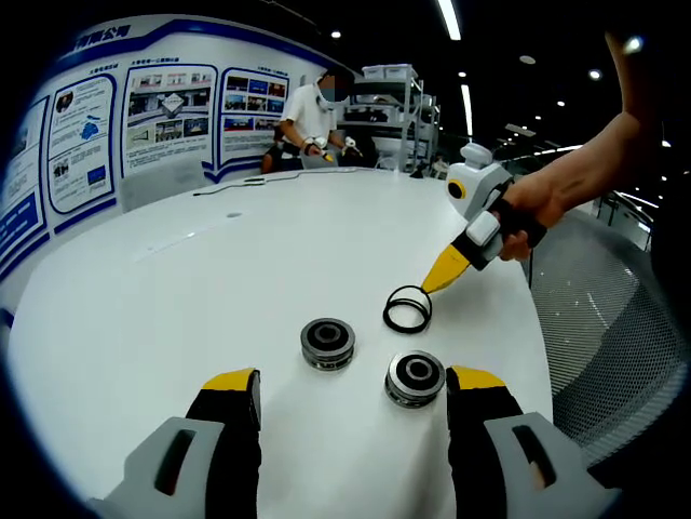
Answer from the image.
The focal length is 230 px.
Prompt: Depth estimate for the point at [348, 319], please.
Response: 21.3 centimetres

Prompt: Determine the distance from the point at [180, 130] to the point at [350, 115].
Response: 188.6 centimetres

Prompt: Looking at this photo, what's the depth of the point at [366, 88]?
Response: 215.5 centimetres

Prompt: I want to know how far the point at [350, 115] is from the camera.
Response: 231.2 centimetres

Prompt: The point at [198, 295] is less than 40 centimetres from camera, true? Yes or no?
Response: yes

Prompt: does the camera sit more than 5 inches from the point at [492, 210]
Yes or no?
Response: yes

